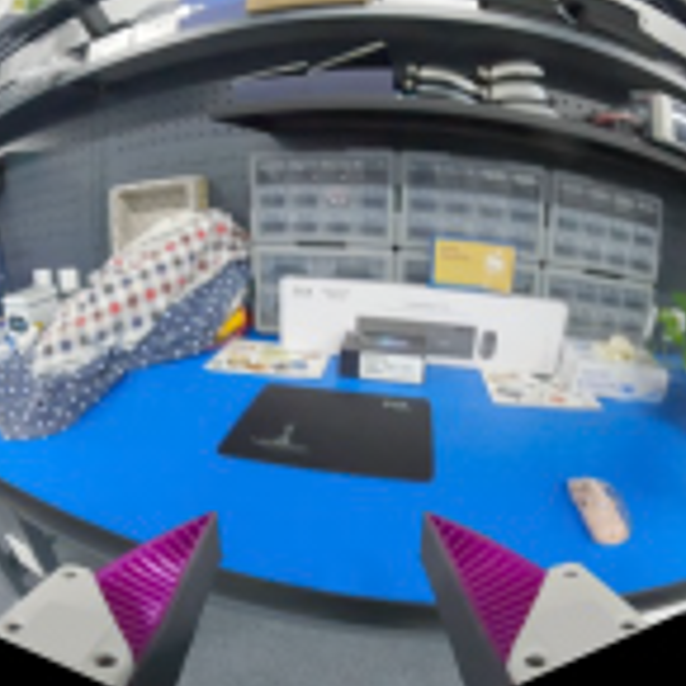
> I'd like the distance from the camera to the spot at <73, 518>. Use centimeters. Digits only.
34.0
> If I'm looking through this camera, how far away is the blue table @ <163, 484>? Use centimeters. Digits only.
41.0
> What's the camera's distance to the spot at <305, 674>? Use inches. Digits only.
33.1
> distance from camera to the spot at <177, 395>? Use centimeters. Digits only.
62.1
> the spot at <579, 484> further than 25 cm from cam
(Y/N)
Y
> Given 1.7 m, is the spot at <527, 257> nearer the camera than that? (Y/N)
Y
